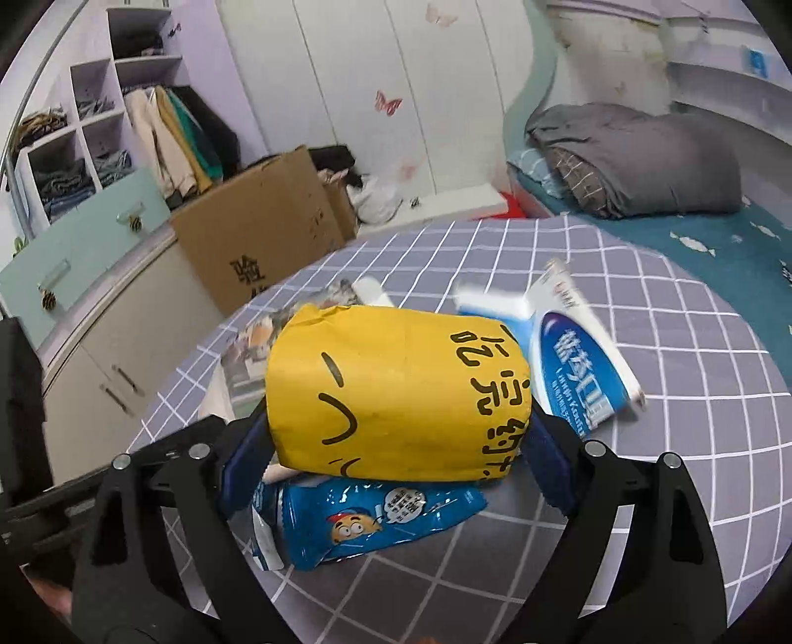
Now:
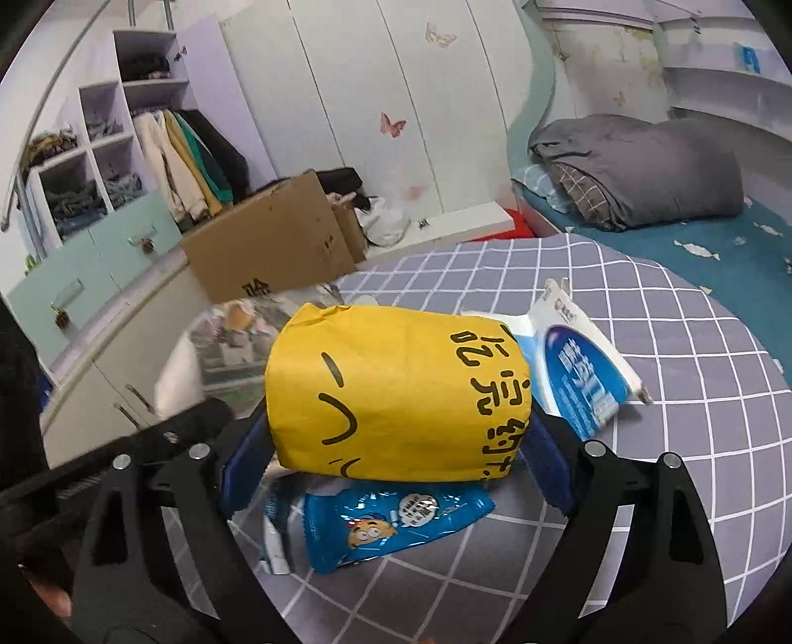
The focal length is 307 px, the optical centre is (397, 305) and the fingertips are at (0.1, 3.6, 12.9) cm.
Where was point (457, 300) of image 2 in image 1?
[449, 280]
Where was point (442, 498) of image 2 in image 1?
[433, 493]
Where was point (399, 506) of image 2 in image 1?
[385, 500]
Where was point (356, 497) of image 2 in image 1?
[340, 489]
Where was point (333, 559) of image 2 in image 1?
[315, 554]
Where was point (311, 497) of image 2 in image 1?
[290, 488]
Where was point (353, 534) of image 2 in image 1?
[336, 530]
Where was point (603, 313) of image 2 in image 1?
[603, 299]
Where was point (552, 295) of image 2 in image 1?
[551, 278]
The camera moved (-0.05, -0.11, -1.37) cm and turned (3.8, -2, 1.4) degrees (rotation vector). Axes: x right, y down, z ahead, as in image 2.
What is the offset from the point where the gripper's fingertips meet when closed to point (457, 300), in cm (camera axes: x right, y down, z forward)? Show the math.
In image 1: (449, 280)
Lens distortion: small
Corrected for the turn = (449, 280) rotated by (-3.8, 2, -1.4) degrees = (460, 299)
Disparity in x = 460 - 457 = 3 px, too small to triangulate
Depth ≈ 28.1 cm
Right of the camera = (x - centre x) · depth / focal length = (457 - 397) · 28.1 / 307 = 5.5 cm
Down from the camera = (y - centre y) · depth / focal length = (300 - 305) · 28.1 / 307 = -0.5 cm
Offset = (right, down, depth) - fingertips = (5.5, -0.5, 28.1) - (0.1, 3.6, 12.9) = (5.4, -4.1, 15.2) cm
Would the fingertips close on that exact spot? no
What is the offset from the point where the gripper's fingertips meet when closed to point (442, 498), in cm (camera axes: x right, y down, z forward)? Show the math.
In image 1: (433, 493)
Lens distortion: too large to triangulate
Depth ≈ 13.2 cm
Right of the camera ≈ 2.3 cm
Down from the camera ≈ 9.8 cm
Offset = (right, down, depth) - fingertips = (2.3, 9.8, 13.2) - (0.1, 3.6, 12.9) = (2.2, 6.2, 0.3) cm
Would the fingertips close on that exact spot? no
